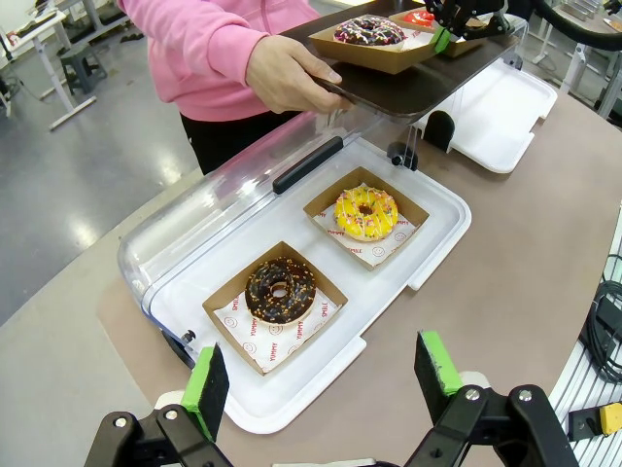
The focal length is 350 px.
Where along the depth axis is the yellow donut located at (366, 213), counting from the camera (cm)? Say it as you would aloud.
Fifty-two centimetres.
Depth estimate for the chocolate donut located at (280, 290), please. Use cm. Say it as you would aloud.
Forty-six centimetres.
Please determine how far apart the surface at (309, 411) and the chocolate donut located at (280, 290) are. Use cm. Say it as you would aloud.
Sixteen centimetres.
Find the distance between the surface at (141, 375) and the yellow donut located at (366, 213). Use cm. Say it as you would aloud.
Forty centimetres.
